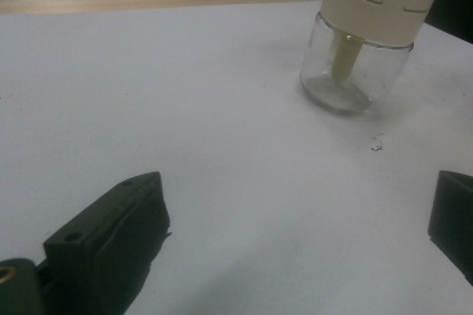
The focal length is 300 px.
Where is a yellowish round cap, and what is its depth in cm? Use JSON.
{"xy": [384, 21], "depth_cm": 20.8}
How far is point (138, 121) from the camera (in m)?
0.21
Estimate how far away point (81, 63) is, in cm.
24.6
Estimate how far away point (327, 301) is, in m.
0.15
